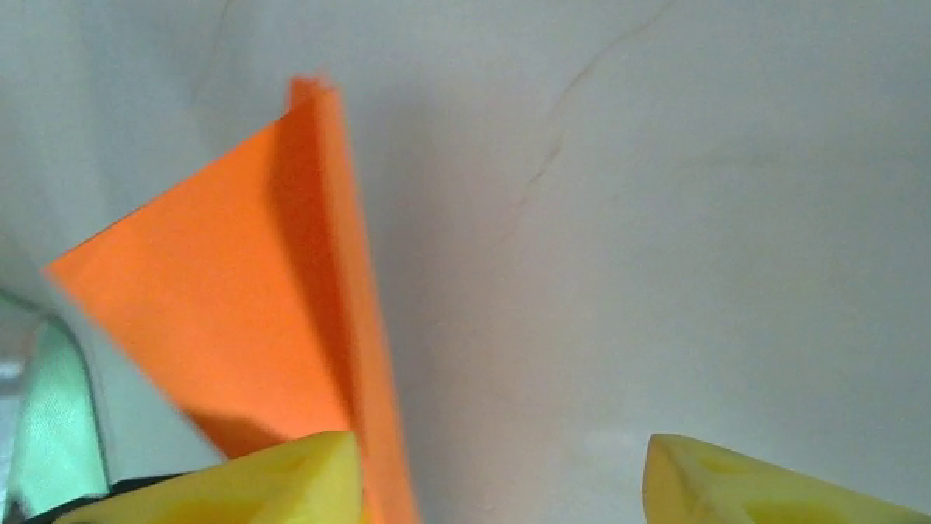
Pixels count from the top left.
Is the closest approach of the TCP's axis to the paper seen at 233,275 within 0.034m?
nope
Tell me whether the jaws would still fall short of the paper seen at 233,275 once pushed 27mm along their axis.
yep
